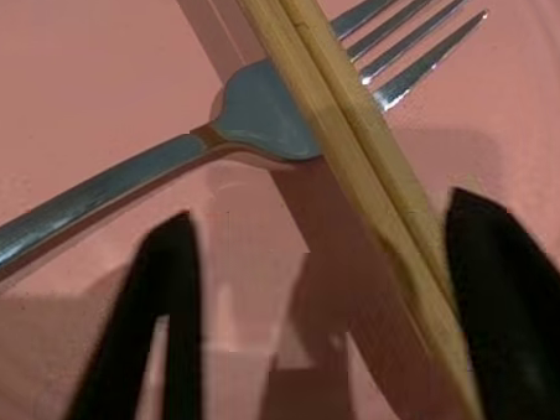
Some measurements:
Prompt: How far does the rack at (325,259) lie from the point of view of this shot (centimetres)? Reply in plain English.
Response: No rack in view, so I can't say.

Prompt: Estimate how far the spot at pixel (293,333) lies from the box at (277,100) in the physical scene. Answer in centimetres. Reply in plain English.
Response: No box in view, so I can't say.

